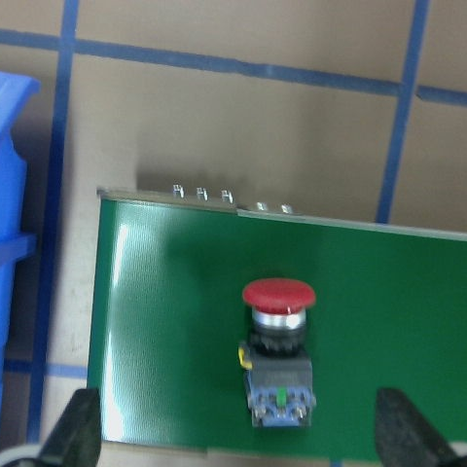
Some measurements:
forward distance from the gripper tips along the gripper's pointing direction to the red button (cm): 10.0
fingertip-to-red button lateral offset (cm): 2.7 to the right
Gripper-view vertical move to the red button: up
